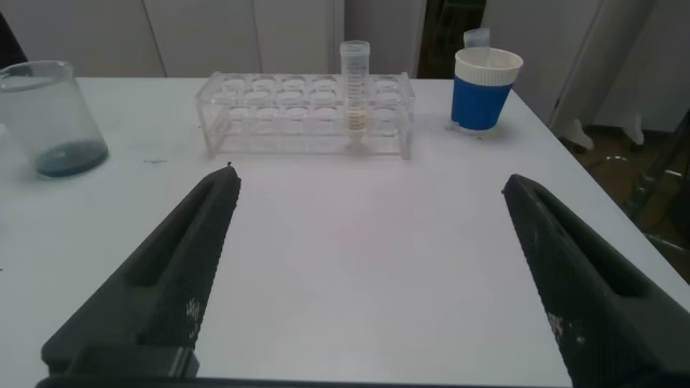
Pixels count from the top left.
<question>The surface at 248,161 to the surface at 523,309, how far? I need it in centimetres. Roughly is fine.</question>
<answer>approx. 31 centimetres</answer>
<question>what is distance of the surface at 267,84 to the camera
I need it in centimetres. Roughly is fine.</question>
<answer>approx. 42 centimetres</answer>
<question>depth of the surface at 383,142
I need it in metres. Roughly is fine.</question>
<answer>approx. 0.43 metres</answer>
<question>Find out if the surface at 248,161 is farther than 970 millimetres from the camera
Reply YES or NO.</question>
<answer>NO</answer>
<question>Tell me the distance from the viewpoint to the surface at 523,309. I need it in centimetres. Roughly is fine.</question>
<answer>approx. 26 centimetres</answer>
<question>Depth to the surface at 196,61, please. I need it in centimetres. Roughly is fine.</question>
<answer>approx. 137 centimetres</answer>
